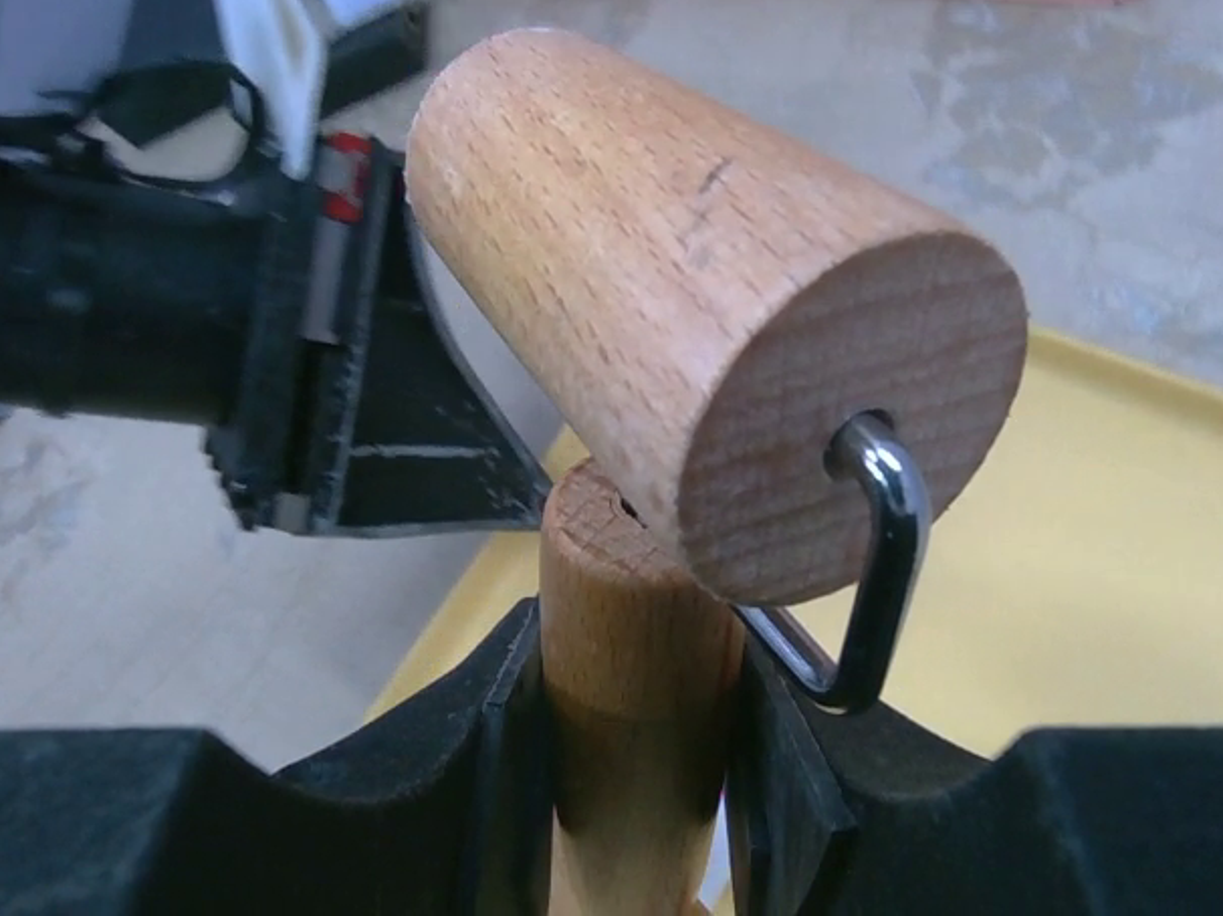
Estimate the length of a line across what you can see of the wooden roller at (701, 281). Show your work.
Physical size ≈ 3.2 cm
Edges: (556, 398), (844, 167)
Apparent size = √((844 − 556)² + (398 − 167)²) = 369 px
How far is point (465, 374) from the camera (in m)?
0.246
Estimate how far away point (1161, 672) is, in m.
0.205
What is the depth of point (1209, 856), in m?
0.031
